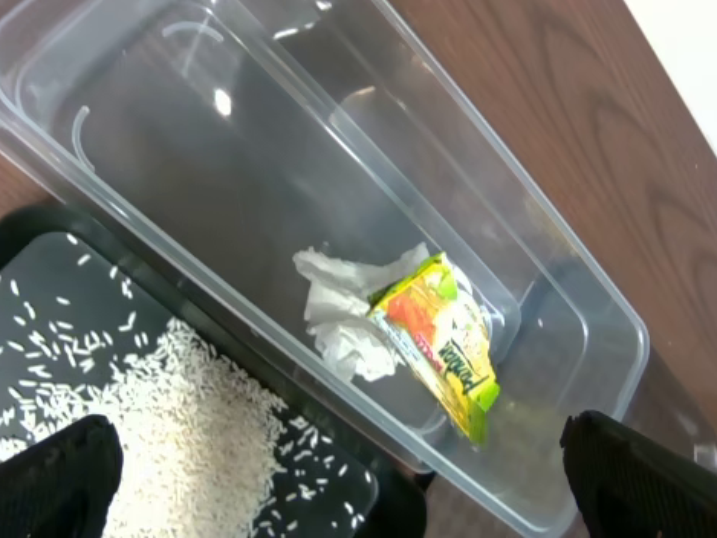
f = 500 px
Prompt: I need the distance from the fingertips to the white tissue @ (x=346, y=280). Answer in cm. Round it. Spell it out.
Response: eighteen centimetres

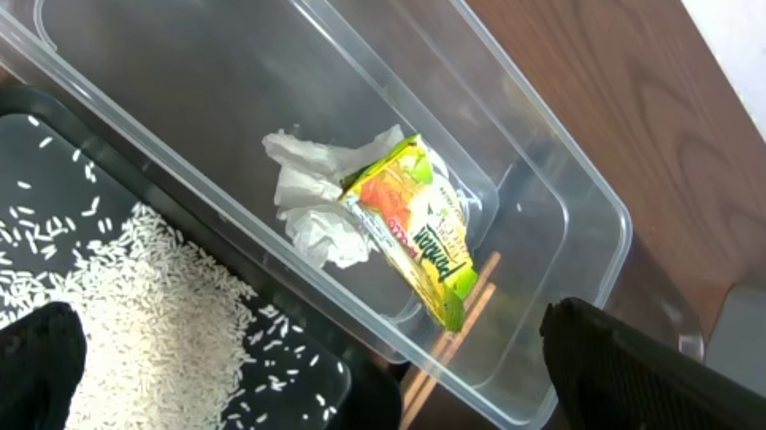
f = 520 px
Prompt: I need the distance from the fingertips to the white tissue @ (x=322, y=230). Answer in cm. Round it. Spell it out.
Response: seventeen centimetres

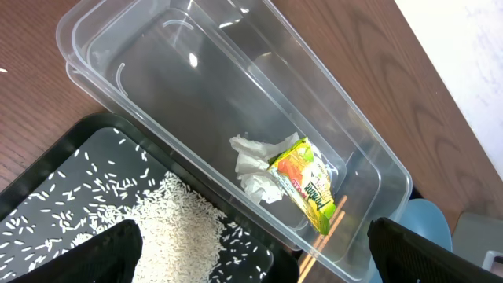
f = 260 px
Prompt: I need the distance from the fingertips to the white tissue @ (x=255, y=152). Answer in cm. Round it. Spell it out.
Response: eighteen centimetres

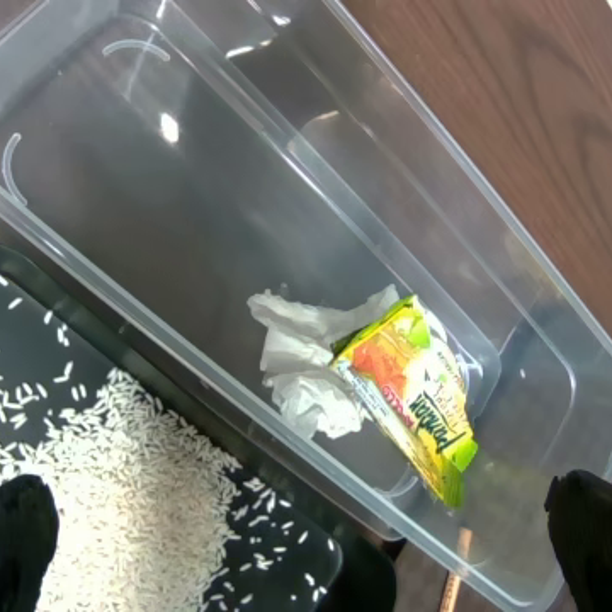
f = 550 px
Prompt: I need the distance from the fingertips to the white tissue @ (x=311, y=393). Answer in cm. Round it. Spell it out.
Response: seventeen centimetres

